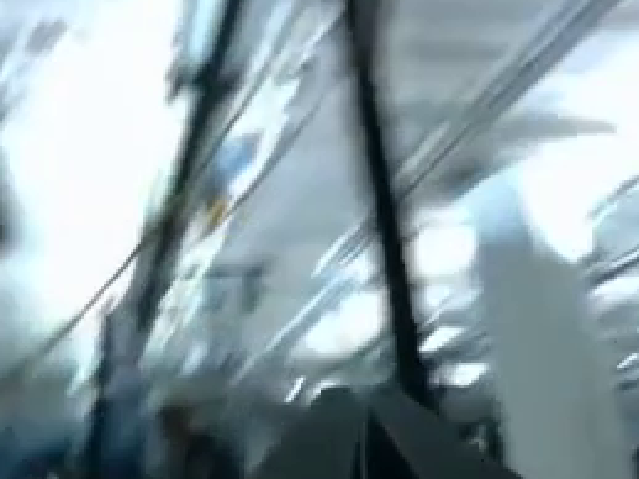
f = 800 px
Depth comparison of pixel (568,337) and pixel (252,349): the farther is pixel (252,349).
distance from pixel (282,290) to pixel (252,349) is roughly 0.30 m
In camera coordinates, pixel (282,290) has a depth of 3.57 m.
The z-distance from the camera to pixel (43,383) is 3.58 m.
The estimated distance from pixel (8,332) to pixel (568,337) is 2.41 m.
The scene depth at pixel (344,208) is 3.29 m.
The distance between the camera and pixel (8,332) comes out to 3.55 m.
